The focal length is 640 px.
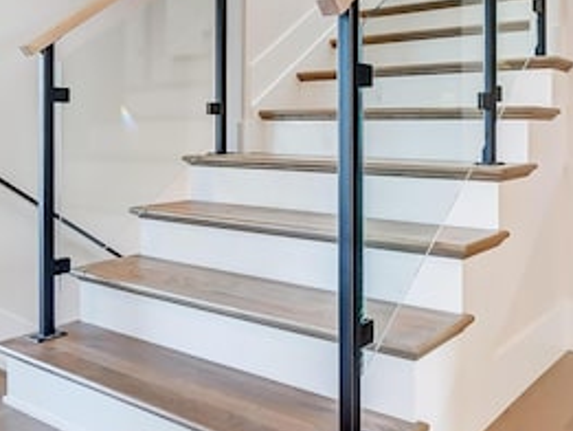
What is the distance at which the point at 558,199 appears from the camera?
238 centimetres

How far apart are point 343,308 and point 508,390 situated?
0.85 metres

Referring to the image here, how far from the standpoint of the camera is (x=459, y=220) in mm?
1969

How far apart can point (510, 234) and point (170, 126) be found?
1.50 m

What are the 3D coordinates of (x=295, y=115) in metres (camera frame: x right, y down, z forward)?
(0.05, -0.43, 2.74)

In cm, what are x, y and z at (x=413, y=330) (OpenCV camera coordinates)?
(33, 29, 165)

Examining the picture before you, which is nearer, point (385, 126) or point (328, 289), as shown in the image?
point (385, 126)

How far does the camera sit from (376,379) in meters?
1.66

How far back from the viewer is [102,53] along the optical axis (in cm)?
252

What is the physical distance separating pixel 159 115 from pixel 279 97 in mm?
545

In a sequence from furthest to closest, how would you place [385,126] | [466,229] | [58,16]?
[58,16]
[466,229]
[385,126]

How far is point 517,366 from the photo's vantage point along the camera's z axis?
2.12m

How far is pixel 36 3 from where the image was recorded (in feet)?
11.2

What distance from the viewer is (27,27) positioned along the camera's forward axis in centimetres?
340

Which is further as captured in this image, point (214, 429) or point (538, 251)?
point (538, 251)

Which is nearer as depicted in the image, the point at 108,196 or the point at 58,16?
the point at 108,196

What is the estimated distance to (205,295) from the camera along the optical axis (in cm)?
204

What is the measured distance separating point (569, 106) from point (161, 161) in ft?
5.57

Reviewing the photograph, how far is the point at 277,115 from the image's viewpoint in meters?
2.79

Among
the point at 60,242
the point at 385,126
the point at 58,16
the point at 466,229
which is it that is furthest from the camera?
the point at 58,16

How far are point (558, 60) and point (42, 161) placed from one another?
6.24 ft

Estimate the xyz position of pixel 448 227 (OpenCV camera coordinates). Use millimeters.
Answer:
(495, 35, 1920)

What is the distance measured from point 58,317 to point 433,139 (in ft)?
4.98
